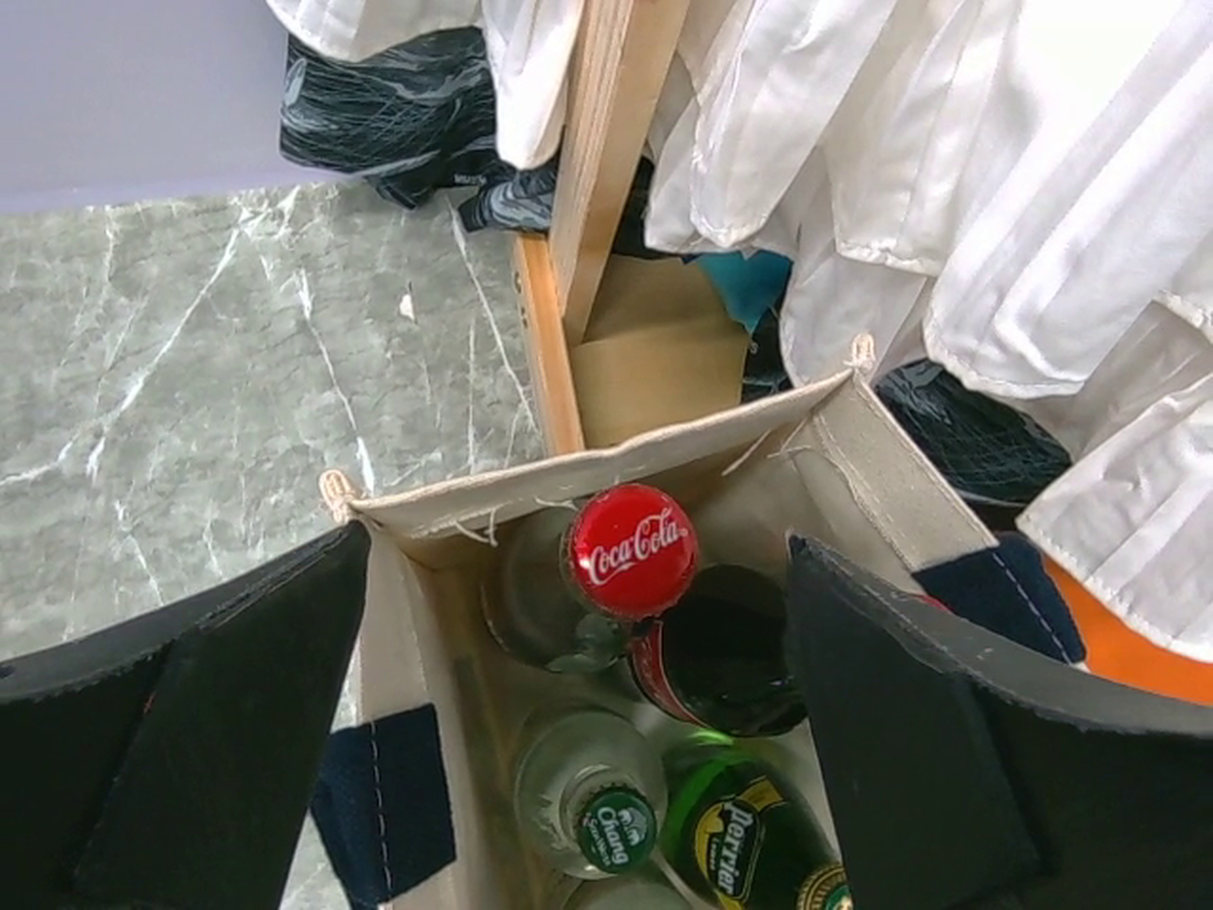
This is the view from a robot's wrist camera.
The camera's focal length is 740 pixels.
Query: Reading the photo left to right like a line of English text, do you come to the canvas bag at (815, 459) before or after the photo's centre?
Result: after
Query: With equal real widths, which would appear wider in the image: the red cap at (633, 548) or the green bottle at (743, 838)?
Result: the red cap
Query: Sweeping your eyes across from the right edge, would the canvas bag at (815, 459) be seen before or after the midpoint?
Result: before
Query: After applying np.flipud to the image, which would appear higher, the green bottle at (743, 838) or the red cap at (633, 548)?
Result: the green bottle
